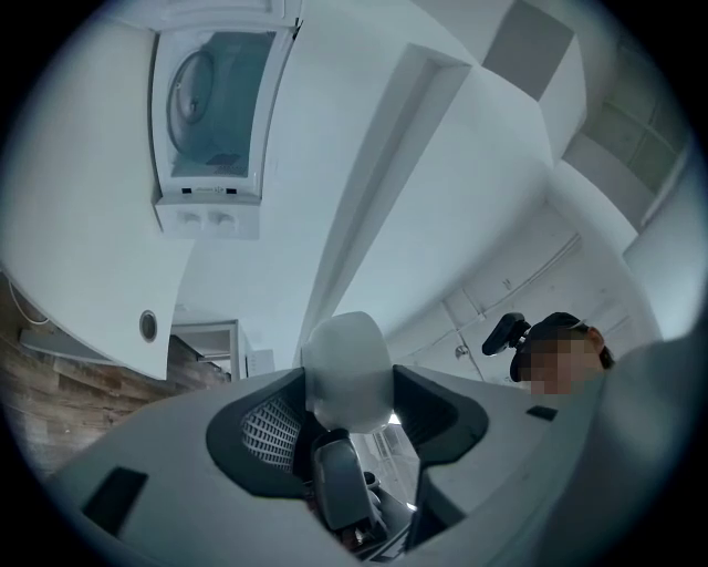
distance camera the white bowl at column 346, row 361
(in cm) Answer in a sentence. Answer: Looking through the camera, the white bowl at column 346, row 361 is about 9.7 cm away.
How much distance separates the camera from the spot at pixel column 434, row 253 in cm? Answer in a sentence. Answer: From the lens, the spot at pixel column 434, row 253 is about 99.8 cm away.
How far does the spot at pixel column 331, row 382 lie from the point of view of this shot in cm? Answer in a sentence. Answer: The distance from the camera to the spot at pixel column 331, row 382 is 9.5 cm.
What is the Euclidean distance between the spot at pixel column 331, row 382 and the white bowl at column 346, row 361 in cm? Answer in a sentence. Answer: The white bowl at column 346, row 361 lies at a distance from the spot at pixel column 331, row 382 of about 1.7 cm.
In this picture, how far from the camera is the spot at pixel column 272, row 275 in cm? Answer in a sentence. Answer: Looking through the camera, the spot at pixel column 272, row 275 is about 91.0 cm away.
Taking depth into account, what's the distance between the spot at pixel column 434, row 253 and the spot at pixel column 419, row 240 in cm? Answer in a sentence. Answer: In the real scene, the spot at pixel column 434, row 253 and the spot at pixel column 419, row 240 are separated by 22.8 cm, point to point.
